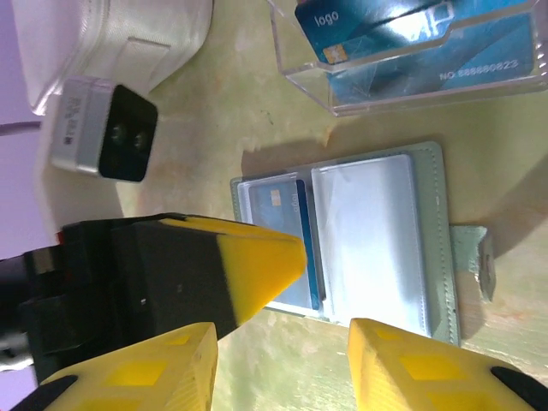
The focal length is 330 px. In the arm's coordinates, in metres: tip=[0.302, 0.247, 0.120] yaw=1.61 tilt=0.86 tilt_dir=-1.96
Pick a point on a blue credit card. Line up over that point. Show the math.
Blue credit card: pixel (278, 205)
Where the gripper would land: (432, 260)
Gap right in the image ≈ -0.101 m
Gap up in the image ≈ 0.022 m
Image right, in the arm's axes = (cos(yaw), sin(yaw)) = (cos(1.61), sin(1.61)) = (-0.039, 0.999)
Image up, in the arm's axes = (-sin(yaw), cos(yaw)) = (-0.999, -0.039)
Move = gap right × image right + gap up × image up = -0.101 × (-0.039, 0.999) + 0.022 × (-0.999, -0.039) = (-0.018, -0.102) m
New position = tip + move = (0.302, 0.247) + (-0.018, -0.102) = (0.284, 0.145) m
Length of the move = √((-0.018)² + (-0.102)²) = 0.104 m
Lined up before moving (within 0.02 m)? 0.104 ≥ 0.02, so no
